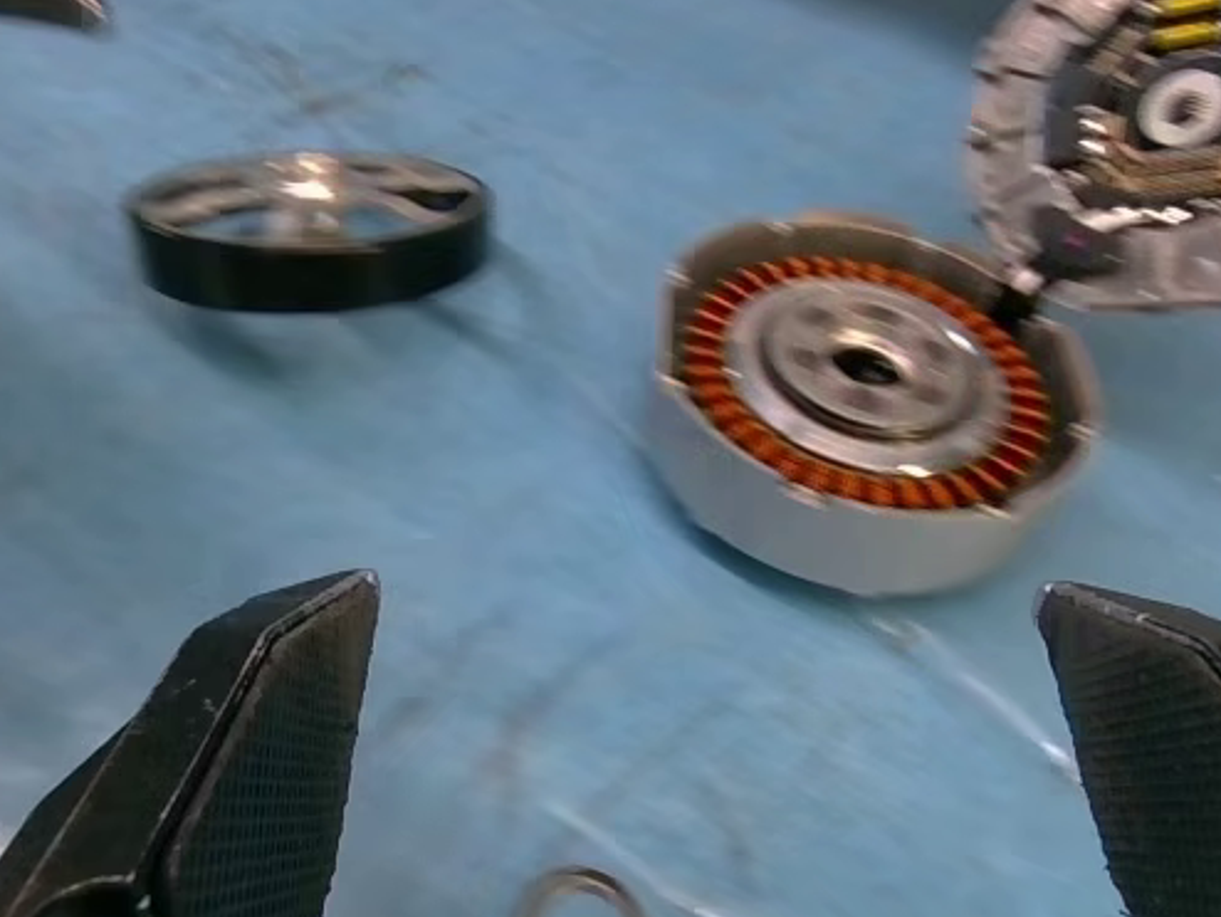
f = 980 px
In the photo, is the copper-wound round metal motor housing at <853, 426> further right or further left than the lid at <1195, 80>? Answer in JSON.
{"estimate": "left"}
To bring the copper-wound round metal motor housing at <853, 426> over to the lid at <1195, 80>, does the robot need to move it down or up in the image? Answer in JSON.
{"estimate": "up"}
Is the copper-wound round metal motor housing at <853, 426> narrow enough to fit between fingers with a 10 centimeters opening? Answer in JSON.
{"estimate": true}
